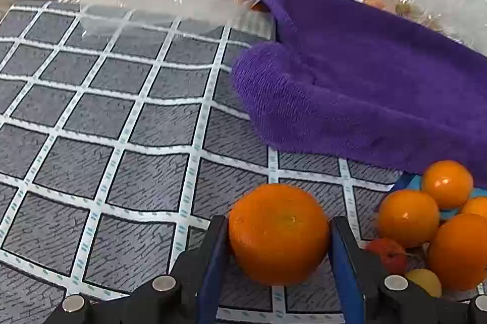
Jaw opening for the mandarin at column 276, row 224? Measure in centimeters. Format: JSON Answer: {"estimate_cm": 3.6}
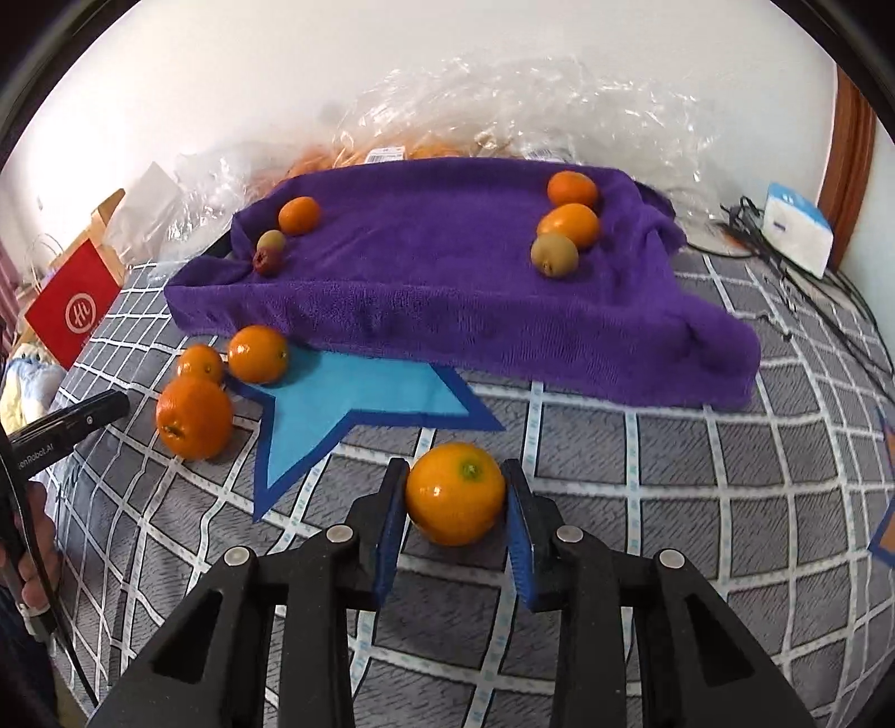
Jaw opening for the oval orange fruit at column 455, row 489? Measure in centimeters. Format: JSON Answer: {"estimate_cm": 3.1}
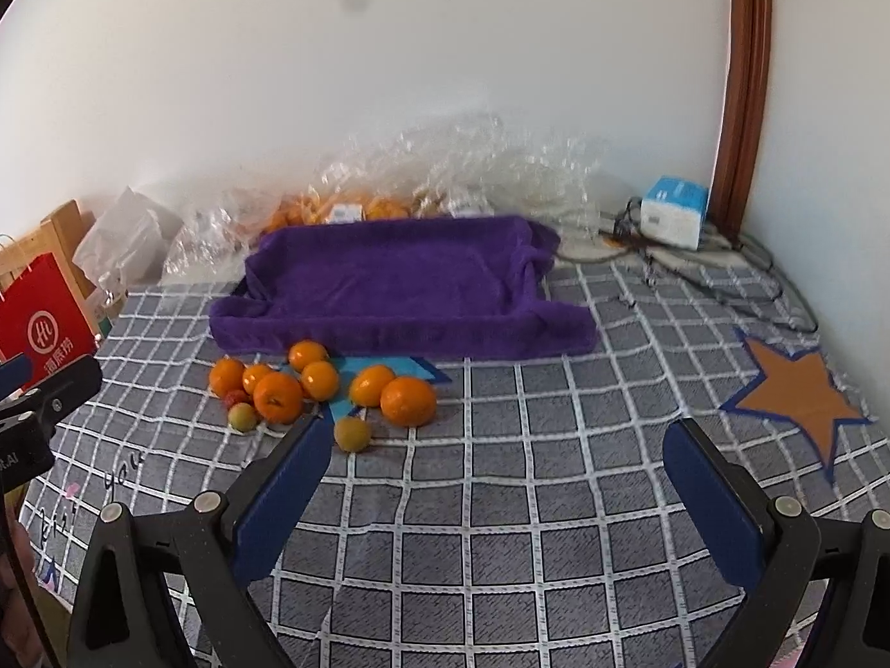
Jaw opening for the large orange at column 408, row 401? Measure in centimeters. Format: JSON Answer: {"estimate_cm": 4.1}
